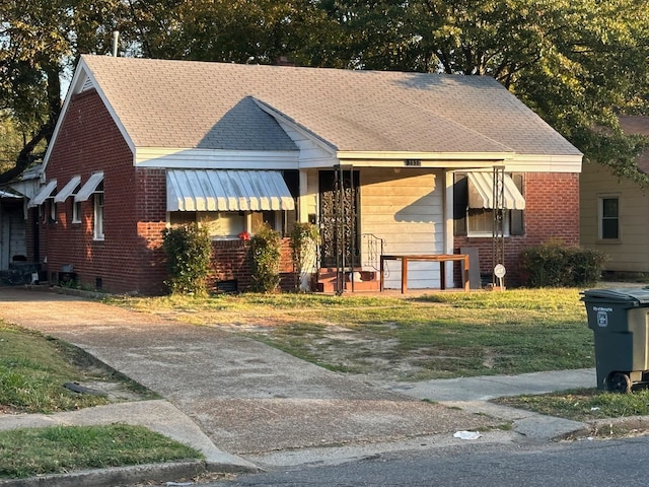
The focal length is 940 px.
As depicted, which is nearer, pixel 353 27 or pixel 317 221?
pixel 317 221

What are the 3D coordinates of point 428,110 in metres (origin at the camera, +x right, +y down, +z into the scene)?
(2.48, -3.18, 22.42)

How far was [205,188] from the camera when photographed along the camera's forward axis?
18625mm

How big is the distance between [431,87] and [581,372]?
13940mm

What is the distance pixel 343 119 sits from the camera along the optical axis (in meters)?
20.5

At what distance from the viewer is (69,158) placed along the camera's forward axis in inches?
910

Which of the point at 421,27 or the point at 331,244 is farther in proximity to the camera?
the point at 421,27

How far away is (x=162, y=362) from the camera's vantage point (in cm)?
1131

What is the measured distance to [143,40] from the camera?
104 ft

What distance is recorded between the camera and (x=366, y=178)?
67.3 feet

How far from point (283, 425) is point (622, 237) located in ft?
63.9

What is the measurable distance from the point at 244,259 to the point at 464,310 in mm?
5164

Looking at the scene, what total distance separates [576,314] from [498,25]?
36.0 feet

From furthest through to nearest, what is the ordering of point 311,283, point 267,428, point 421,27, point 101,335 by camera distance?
point 421,27 → point 311,283 → point 101,335 → point 267,428

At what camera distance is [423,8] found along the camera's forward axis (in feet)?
83.3

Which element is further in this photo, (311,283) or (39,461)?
(311,283)

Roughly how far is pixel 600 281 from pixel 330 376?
14.9m

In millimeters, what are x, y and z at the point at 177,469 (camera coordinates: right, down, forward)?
(-1101, 1695, 7055)

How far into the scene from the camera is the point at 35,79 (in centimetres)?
2994

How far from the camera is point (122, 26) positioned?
3116 cm

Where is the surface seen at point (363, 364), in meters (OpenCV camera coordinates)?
(0.48, 1.50, 11.59)

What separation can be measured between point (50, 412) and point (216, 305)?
331 inches

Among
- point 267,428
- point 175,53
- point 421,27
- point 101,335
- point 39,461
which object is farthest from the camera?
point 175,53
